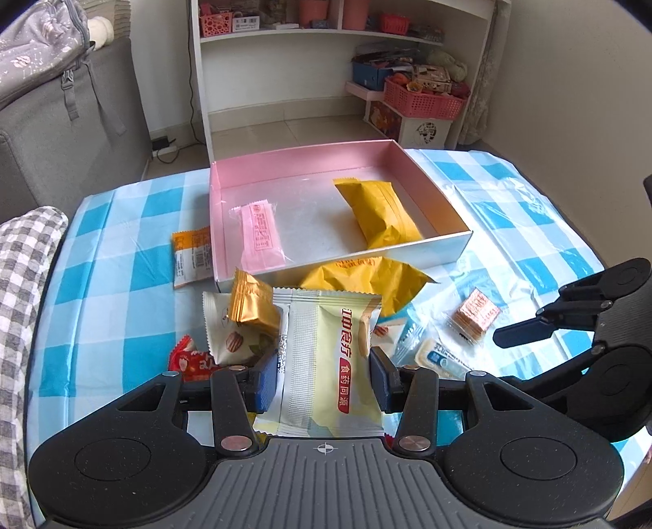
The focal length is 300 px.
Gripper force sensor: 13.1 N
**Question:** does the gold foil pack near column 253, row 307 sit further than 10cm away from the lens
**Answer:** yes

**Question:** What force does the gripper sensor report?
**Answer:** 13.1 N

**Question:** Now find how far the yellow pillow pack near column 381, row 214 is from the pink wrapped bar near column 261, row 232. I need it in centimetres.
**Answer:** 12.0

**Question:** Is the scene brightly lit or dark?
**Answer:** Brightly lit

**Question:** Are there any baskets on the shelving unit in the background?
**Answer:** Yes, there are baskets on the shelving unit.

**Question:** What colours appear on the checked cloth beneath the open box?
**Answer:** Blue and white

